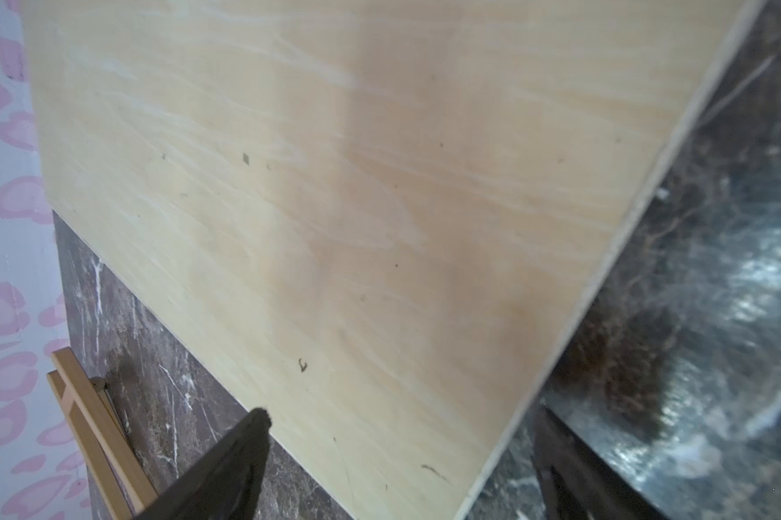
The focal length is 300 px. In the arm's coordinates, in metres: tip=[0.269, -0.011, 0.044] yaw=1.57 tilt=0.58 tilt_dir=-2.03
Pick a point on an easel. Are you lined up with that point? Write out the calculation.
Easel: pixel (82, 397)
Spot straight below the gripper: (437, 374)
Offset right in the picture ≈ -0.395 m
Offset up in the picture ≈ -0.141 m
Picture right, in the arm's axes = (cos(yaw), sin(yaw)) = (cos(1.57), sin(1.57)) = (0.001, 1.000)
Picture up, in the arm's axes = (-sin(yaw), cos(yaw)) = (-1.000, 0.001)
Move = offset right × picture right + offset up × picture up = -0.395 × (0.001, 1.000) + (-0.141) × (-1.000, 0.001) = (0.141, -0.395) m
Goal = tip + move = (0.269, -0.011) + (0.141, -0.395) = (0.410, -0.406) m
Length of the move = √(0.141² + (-0.395)²) = 0.419 m
Lined up (within 0.02 m)? 0.419 ≥ 0.02, so no
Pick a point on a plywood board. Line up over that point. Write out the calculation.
Plywood board: pixel (354, 175)
Spot straight below the gripper: (437, 374)
Offset right in the picture ≈ -0.038 m
Offset up in the picture ≈ 0.074 m
Picture right, in the arm's axes = (cos(yaw), sin(yaw)) = (cos(1.57), sin(1.57)) = (0.001, 1.000)
Picture up, in the arm's axes = (-sin(yaw), cos(yaw)) = (-1.000, 0.001)
Move = offset right × picture right + offset up × picture up = -0.038 × (0.001, 1.000) + 0.074 × (-1.000, 0.001) = (-0.074, -0.038) m
Goal = tip + move = (0.269, -0.011) + (-0.074, -0.038) = (0.195, -0.049) m
Length of the move = √((-0.074)² + (-0.038)²) = 0.083 m
Lined up before the move (within 0.02 m)? 0.083 ≥ 0.02, so no
